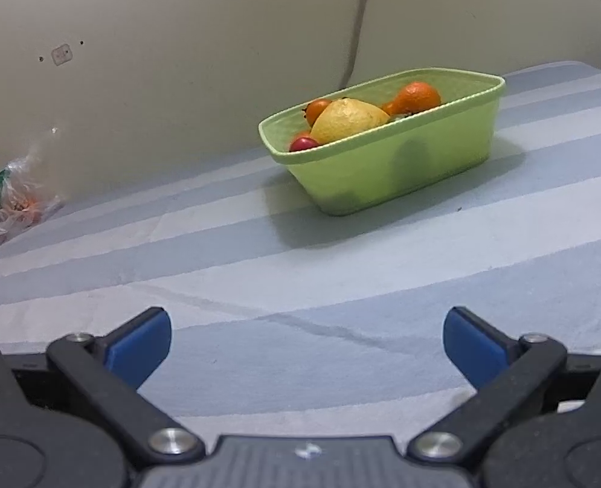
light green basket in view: Y
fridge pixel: Not in view
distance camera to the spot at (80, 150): 60.7 centimetres
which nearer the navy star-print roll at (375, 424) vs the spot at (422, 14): No navy star-print roll in view
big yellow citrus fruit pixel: (347, 119)
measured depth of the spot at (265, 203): 36.5 centimetres
